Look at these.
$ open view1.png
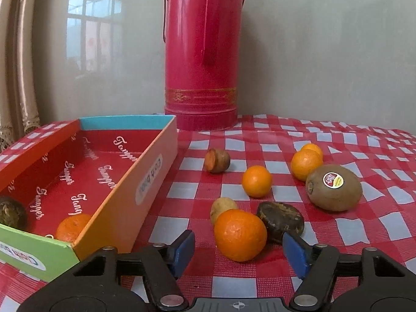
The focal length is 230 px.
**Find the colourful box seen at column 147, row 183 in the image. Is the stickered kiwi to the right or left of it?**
right

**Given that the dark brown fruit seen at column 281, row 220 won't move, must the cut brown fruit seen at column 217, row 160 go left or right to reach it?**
right

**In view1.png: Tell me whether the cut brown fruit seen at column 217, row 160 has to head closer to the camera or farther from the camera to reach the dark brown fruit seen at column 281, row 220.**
closer

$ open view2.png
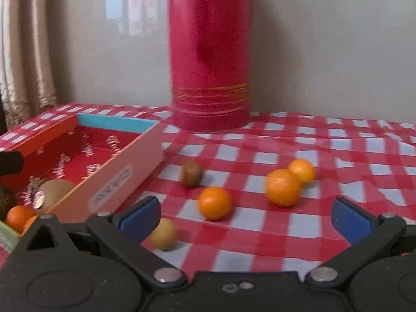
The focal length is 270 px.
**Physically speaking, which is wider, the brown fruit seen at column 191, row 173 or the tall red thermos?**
the tall red thermos

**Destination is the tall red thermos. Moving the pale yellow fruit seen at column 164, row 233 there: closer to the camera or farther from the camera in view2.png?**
farther

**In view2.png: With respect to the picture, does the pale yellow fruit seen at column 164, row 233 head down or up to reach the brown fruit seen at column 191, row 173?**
up

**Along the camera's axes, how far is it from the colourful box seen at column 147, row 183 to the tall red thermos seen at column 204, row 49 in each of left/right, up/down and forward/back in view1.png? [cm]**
right 3 cm; up 20 cm; forward 12 cm

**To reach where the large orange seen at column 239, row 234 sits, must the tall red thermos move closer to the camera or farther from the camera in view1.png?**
closer

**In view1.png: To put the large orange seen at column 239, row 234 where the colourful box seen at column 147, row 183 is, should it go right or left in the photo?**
left

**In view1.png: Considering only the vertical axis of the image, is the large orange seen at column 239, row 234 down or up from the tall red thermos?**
down

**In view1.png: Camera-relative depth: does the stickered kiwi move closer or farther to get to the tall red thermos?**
farther

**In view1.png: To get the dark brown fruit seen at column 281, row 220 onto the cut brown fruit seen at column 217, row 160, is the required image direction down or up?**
up

